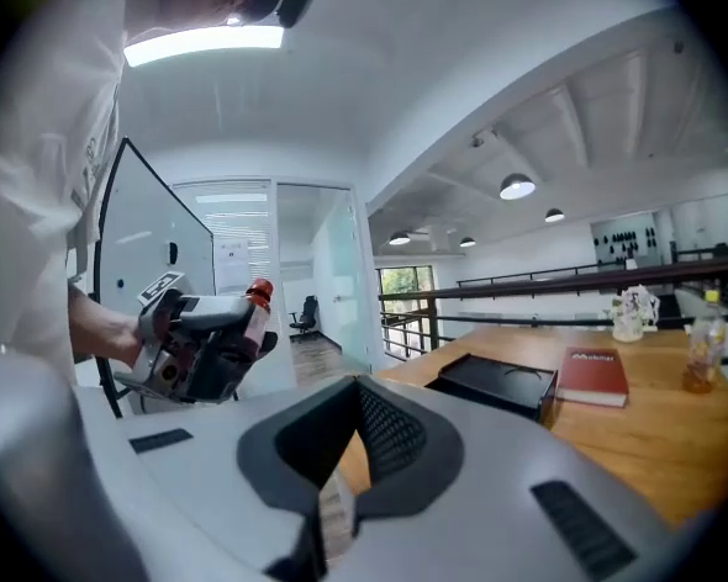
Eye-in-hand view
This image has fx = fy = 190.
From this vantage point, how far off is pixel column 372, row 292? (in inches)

It's about 84.6 inches away.

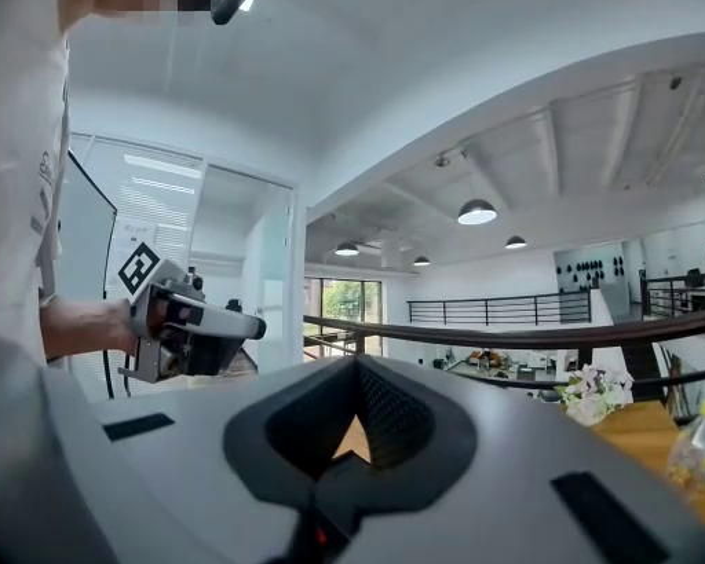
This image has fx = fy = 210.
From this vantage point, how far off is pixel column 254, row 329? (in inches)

It's about 8.4 inches away.

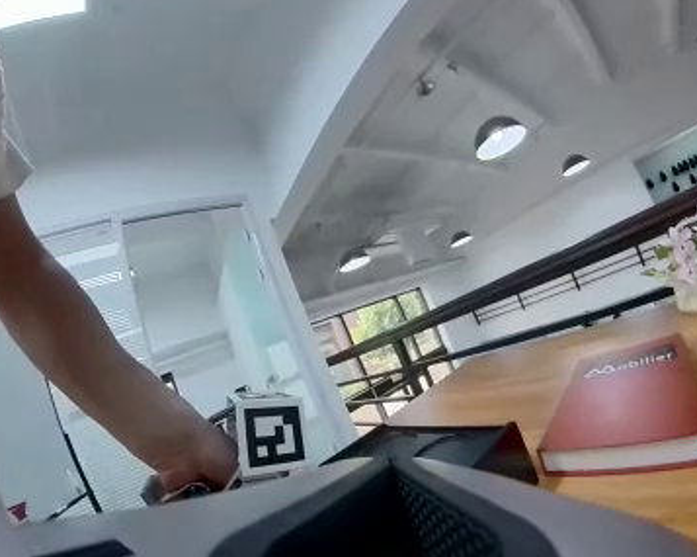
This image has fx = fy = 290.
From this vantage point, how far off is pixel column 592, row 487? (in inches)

It's about 6.9 inches away.

